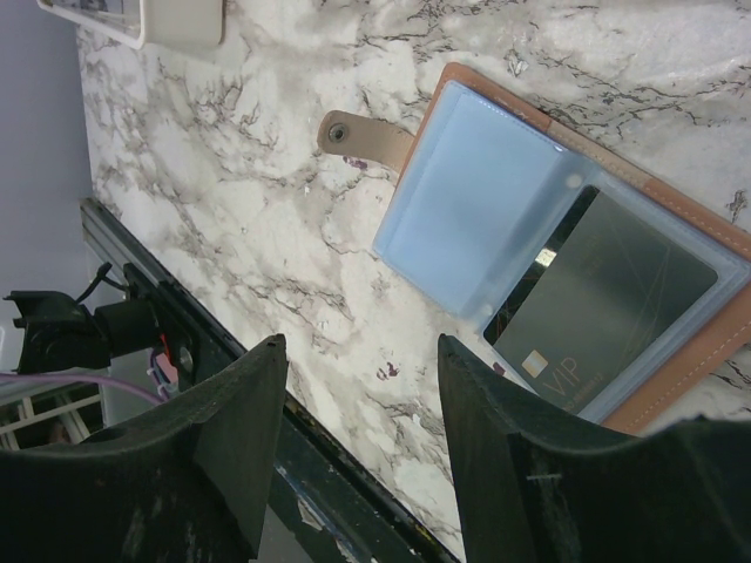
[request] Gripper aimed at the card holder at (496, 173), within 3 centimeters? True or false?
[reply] false
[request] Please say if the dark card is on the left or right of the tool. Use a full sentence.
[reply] To grasp the dark card, the jaws have to slide right.
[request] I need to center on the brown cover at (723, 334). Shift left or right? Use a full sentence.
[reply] With the gripper as reference, the brown cover sits to the right.
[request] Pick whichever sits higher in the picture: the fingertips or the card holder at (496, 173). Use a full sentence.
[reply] The card holder at (496, 173) is higher in the picture.
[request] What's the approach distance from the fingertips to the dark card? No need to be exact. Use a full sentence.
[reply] The forward offset of the dark card from the gripper's fingertips along the gripper's axis is 3 centimeters.
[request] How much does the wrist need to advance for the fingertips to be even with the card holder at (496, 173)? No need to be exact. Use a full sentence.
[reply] The remaining forward travel before the fingers are even with the card holder at (496, 173) is 8 centimeters.
